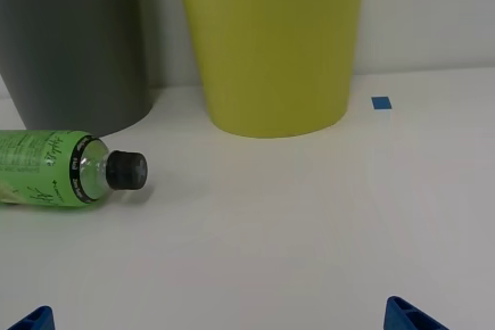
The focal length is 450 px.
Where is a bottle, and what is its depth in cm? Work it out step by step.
Location: (11, 167)
Opposite edges: (47, 205), (48, 131)
Apparent span = sqrt((48 - 47)^2 + (205 - 131)^2) = 74 px
Physical span: about 6.0 cm
Depth = focal length * physical span / apparent span = 450 * 6.0 / 74 = 36.5 cm
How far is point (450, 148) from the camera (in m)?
0.398
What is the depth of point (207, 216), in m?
0.350
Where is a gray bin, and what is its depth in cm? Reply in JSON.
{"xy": [59, 8], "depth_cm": 42.3}
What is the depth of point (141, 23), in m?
0.520
